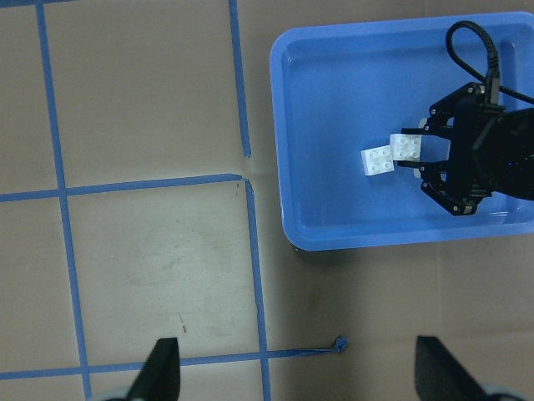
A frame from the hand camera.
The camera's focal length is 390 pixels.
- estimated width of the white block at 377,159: 1.4 in
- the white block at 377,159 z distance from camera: 18.7 in
